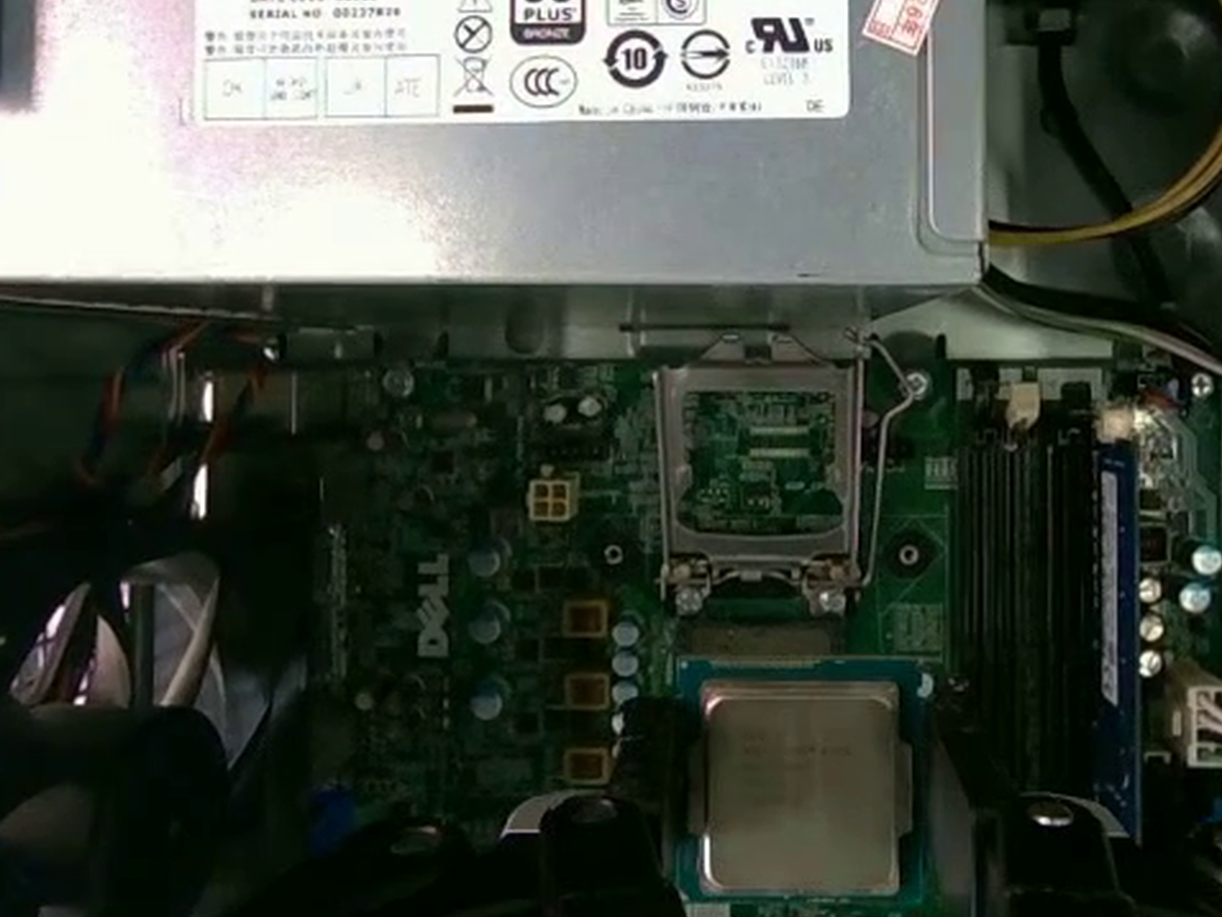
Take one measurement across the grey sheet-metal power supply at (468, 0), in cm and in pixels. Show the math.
Physical size ≈ 11.2 cm
Edges: (39, 0), (982, 0)
Size in pixels = 982 - 39 = 943 px
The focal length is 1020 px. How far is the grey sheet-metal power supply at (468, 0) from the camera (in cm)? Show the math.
Depth = focal length * physical size / size in pixels = 1020 * 11.2 / 943 = 12.1 cm
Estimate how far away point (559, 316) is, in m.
0.238
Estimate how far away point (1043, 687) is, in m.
0.254
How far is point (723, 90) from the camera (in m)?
0.119
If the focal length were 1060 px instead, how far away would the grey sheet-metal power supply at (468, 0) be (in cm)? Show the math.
Depth = focal length * physical size / size in pixels = 1060 * 11.2 / 943 = 12.6 cm
